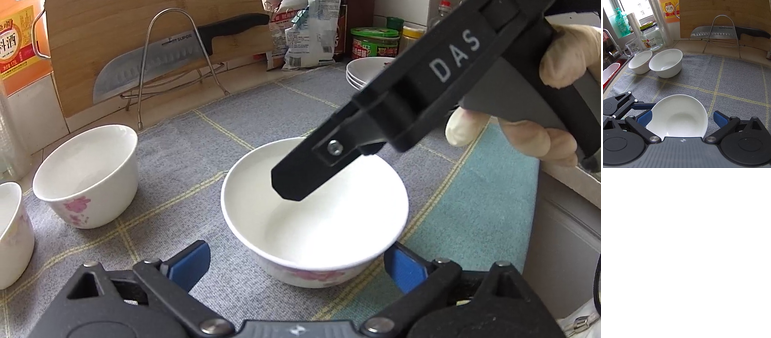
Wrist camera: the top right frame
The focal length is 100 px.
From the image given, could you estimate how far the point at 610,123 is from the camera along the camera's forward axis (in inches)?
2.56

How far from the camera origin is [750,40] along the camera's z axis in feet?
0.824

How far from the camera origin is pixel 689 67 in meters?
0.317

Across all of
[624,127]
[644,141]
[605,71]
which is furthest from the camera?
[605,71]

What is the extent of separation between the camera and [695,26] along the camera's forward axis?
317 mm

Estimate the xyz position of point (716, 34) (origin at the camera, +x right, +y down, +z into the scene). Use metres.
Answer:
(0.104, -0.175, 0.298)

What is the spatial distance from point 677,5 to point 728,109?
1.524ft

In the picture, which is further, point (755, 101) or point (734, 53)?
point (734, 53)

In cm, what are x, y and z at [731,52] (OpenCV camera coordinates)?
(17.5, -12.5, 33.5)

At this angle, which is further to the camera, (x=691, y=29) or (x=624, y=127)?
(x=691, y=29)

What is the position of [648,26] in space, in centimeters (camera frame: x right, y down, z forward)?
(-18.1, -28.2, 37.7)

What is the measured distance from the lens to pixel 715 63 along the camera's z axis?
30.8cm

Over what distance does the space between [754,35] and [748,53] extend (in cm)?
10.0

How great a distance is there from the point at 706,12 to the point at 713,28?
0.231ft

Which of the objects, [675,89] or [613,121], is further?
[675,89]

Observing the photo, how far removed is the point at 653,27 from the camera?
39.6cm

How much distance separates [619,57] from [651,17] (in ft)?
1.238

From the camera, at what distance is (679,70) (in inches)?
11.68

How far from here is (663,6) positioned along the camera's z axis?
356 mm

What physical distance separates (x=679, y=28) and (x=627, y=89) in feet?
1.222

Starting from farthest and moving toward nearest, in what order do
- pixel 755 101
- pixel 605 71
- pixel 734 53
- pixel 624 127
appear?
pixel 605 71, pixel 734 53, pixel 755 101, pixel 624 127

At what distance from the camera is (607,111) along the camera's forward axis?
0.131m

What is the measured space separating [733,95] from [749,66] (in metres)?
0.138
